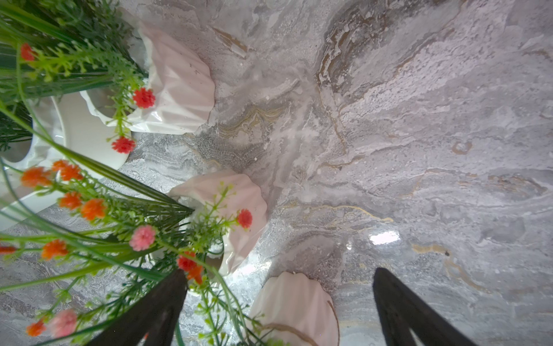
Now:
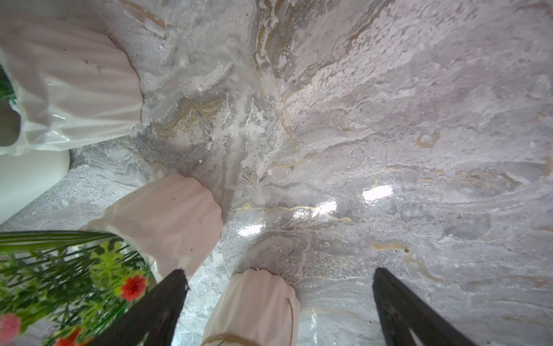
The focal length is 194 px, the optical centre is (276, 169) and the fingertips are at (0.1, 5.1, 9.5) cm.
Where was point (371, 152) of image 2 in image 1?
[412, 157]
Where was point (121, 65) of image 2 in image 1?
[206, 75]
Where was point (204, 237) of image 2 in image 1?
[251, 230]
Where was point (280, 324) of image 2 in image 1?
[325, 321]
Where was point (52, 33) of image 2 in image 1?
[174, 42]
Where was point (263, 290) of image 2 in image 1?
[304, 289]
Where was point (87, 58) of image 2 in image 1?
[191, 63]
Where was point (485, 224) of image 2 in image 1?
[520, 227]
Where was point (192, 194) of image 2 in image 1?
[248, 185]
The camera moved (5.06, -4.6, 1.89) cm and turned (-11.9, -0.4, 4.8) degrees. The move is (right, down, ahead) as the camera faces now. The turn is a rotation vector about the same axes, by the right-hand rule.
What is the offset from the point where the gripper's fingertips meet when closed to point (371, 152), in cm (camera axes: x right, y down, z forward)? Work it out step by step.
In image 1: (412, 157)
Lens distortion: small
Without the rotation = (412, 157) rotated by (11.9, 0.4, -4.8) degrees = (417, 103)
Shift in y = 103 - 152 = -49 px
Pixels from centre = 103 - 169 = -66 px
Depth = (focal length * move down - pixels from centre * move ahead) / shift = (194 * (-4.6) - (-66) * 1.89) / (-49) = (-892.4 - (-124.74)) / (-49) = -767.66 / (-49) = 15.7 cm
Right of the camera = (x - centre x) * depth / focal length = (371 - 276) * 15.7 / 194 = 7.7 cm
Down from the camera = (y - centre y) * depth / focal length = (152 - 169) * 15.7 / 194 = -1.4 cm
From the fingertips = (right, down, depth) - fingertips = (7.7, -1.4, 15.7) - (0.1, 5.1, 9.5) = (7.6, -6.5, 6.2) cm
Between the fingers? no
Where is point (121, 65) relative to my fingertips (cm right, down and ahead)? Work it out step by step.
In image 1: (206, 75)
Lens distortion: small
Without the rotation = (206, 75) rotated by (11.9, 0.4, -4.8) degrees = (188, 27)
Shift in x = 188 - 121 = 67 px
Pixels from centre = 188 - 276 = -88 px
Depth = (focal length * move right - pixels from centre * move ahead) / shift = (194 * 5.06 - (-88) * 1.89) / 67 = (981.64 - (-166.32)) / 67 = 1147.96 / 67 = 17.1 cm
Right of the camera ~ -13.7 cm
Down from the camera ~ -8.6 cm
From the fingertips = (right, down, depth) - fingertips = (-13.7, -8.6, 17.1) - (0.1, 5.1, 9.5) = (-13.8, -13.7, 7.6) cm
Between the fingers? no
